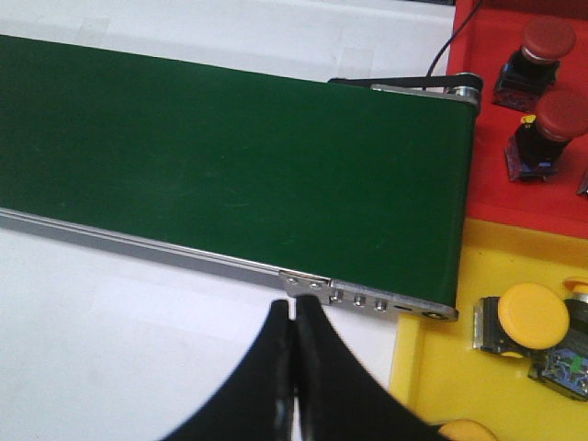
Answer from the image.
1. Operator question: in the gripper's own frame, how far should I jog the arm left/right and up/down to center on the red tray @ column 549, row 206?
The sideways and vertical offset from the gripper's axis to the red tray @ column 549, row 206 is 20.4 centimeters right and 5.3 centimeters down.
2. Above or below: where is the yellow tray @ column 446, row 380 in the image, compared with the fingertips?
The yellow tray @ column 446, row 380 appears below the fingertips in the image.
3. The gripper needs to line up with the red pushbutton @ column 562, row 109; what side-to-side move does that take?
Roughly 18.0 centimeters right for the red pushbutton @ column 562, row 109.
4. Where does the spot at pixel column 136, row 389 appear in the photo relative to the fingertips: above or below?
In the photo, the spot at pixel column 136, row 389 is below the fingertips.
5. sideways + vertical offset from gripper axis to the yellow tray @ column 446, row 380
To line the gripper up with the yellow tray @ column 446, row 380 in its own frame, it should move 10.6 centimeters right and 15.3 centimeters down.
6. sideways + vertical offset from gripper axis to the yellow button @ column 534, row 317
The in-plane displacement from the gripper axis to the yellow button @ column 534, row 317 amounts to 13.5 centimeters right and 7.6 centimeters down.
